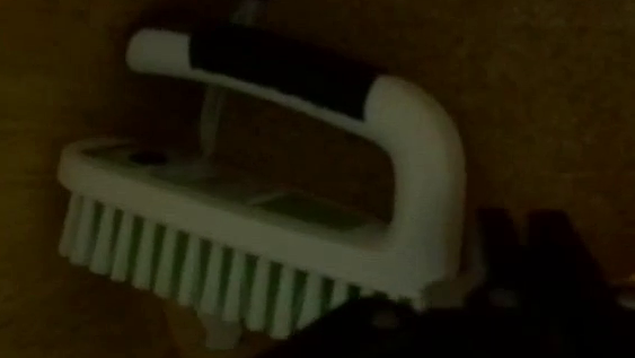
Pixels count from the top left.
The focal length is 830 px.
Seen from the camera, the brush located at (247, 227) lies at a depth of 192 mm.
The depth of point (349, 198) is 208 mm.
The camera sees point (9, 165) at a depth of 205 mm.
